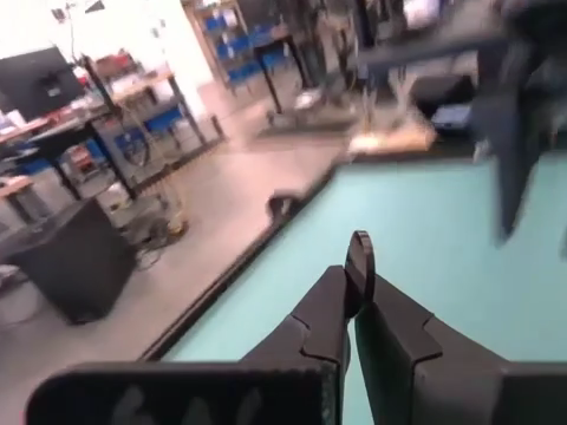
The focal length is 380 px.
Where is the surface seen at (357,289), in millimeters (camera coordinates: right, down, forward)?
(18, 18, 90)

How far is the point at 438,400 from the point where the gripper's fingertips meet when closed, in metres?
0.060

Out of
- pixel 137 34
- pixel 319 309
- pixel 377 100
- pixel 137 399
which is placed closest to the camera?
pixel 137 399

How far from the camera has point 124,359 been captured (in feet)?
6.353

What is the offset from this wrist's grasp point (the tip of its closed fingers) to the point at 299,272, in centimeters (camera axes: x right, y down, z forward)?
(0.5, 6.7, 45.1)

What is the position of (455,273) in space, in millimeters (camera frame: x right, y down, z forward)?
(204, 72, 438)

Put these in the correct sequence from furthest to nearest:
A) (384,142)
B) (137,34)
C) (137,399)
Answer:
(137,34)
(384,142)
(137,399)

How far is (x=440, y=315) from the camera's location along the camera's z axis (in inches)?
15.55

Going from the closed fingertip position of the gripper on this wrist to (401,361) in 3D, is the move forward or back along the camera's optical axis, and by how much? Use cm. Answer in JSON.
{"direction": "back", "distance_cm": 4.6}

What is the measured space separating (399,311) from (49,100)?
11.187ft

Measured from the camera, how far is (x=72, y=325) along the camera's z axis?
7.896 ft

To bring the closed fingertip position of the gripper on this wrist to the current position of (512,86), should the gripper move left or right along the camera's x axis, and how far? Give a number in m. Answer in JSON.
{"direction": "right", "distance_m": 0.105}

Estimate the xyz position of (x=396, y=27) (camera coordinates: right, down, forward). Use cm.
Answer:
(33.7, -55.2, 111.6)

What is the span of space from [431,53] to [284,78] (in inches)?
176.22

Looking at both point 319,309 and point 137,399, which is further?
point 319,309

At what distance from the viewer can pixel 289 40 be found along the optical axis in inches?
172.42

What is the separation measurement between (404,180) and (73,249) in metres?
2.143

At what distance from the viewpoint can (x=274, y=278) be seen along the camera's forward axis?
0.568 m

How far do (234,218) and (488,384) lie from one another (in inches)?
113.32

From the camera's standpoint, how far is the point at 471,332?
36.2 centimetres

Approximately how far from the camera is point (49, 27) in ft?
15.228

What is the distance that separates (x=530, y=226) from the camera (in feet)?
1.485

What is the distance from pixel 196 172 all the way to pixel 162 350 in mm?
3842

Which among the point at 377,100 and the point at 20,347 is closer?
the point at 20,347

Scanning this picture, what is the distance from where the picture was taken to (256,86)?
5845 millimetres

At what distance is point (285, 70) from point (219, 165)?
1.781m
